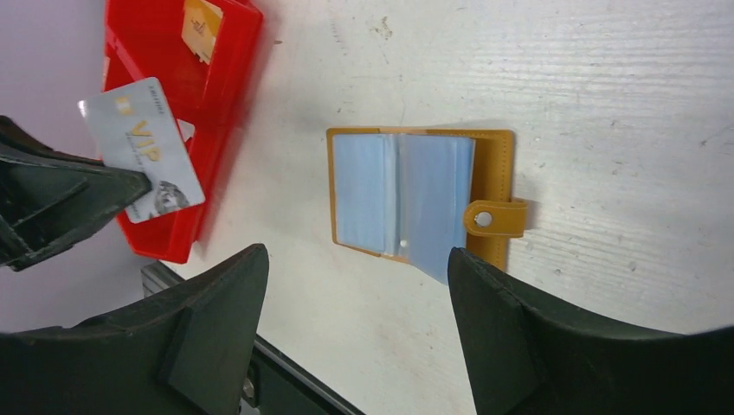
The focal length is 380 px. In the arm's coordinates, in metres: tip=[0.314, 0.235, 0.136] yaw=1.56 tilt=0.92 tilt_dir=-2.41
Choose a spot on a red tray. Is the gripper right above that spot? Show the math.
Red tray: at (146, 49)
Where the gripper would land: (462, 210)
Offset right in the picture ≈ -0.372 m
Offset up in the picture ≈ 0.121 m
Picture right, in the arm's axes = (cos(yaw), sin(yaw)) = (cos(1.56), sin(1.56)) = (0.011, 1.000)
Picture up, in the arm's axes = (-sin(yaw), cos(yaw)) = (-1.000, 0.011)
Move = offset right × picture right + offset up × picture up = -0.372 × (0.011, 1.000) + 0.121 × (-1.000, 0.011) = (-0.125, -0.371) m
New position = tip + move = (0.314, 0.235) + (-0.125, -0.371) = (0.189, -0.136) m
Length of the move = √((-0.125)² + (-0.371)²) = 0.391 m
Lined up (within 0.02 m)? 0.391 ≥ 0.02, so no
